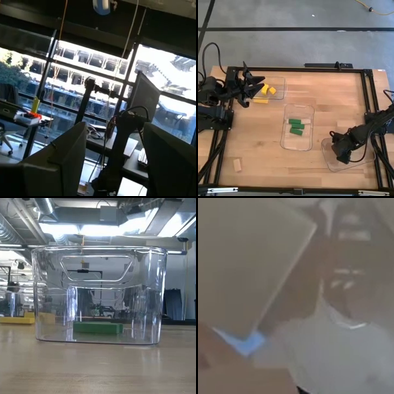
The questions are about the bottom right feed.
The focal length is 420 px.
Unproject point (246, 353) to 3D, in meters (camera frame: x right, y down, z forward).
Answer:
(-0.016, 0.018, 0.131)

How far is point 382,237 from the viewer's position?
4.97 inches

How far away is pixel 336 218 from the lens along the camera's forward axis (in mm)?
123

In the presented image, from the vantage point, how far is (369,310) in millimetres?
132

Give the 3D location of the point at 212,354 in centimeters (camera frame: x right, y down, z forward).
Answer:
(-2.6, 1.8, 13.0)

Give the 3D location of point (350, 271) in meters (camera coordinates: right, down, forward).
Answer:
(0.014, -0.007, 0.128)

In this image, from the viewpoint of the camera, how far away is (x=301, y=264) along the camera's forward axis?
0.411 ft

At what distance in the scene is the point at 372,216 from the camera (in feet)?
0.408

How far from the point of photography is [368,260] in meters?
0.128

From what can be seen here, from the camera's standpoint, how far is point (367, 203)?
0.123 m

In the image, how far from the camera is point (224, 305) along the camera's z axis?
4.33 inches

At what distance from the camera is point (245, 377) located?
0.088 meters
